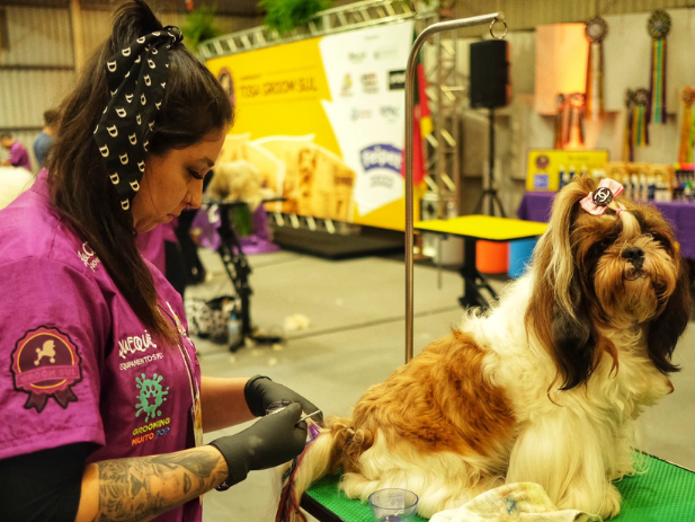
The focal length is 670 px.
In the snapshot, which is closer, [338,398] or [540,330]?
[540,330]

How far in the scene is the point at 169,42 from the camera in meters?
1.15

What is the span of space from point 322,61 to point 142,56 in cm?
888

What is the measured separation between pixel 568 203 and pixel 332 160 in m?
8.08

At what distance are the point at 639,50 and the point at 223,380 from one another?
7781mm

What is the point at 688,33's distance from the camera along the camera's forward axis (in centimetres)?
750

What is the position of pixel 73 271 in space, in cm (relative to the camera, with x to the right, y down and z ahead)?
(-41, 2, 100)

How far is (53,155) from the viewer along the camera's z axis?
1.14m

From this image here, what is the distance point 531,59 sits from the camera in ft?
30.2

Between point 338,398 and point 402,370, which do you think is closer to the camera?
point 402,370

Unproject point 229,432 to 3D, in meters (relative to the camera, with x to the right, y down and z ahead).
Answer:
(-0.72, 1.04, 4.07)

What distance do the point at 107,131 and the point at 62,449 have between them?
47 centimetres

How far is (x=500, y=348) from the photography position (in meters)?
1.74

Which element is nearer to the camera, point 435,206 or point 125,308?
point 125,308

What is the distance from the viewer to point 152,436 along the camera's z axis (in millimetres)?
1157

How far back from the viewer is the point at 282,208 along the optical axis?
10.9 meters

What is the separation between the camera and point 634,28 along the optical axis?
26.0 ft

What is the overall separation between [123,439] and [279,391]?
0.50 meters

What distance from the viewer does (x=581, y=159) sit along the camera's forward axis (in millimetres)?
8183

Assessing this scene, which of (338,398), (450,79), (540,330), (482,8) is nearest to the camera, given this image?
(540,330)

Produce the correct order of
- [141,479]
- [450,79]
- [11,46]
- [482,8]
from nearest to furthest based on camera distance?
1. [141,479]
2. [450,79]
3. [482,8]
4. [11,46]

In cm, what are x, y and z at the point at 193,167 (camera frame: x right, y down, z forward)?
(-28, -17, 122)

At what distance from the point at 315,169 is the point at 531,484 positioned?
8.60m
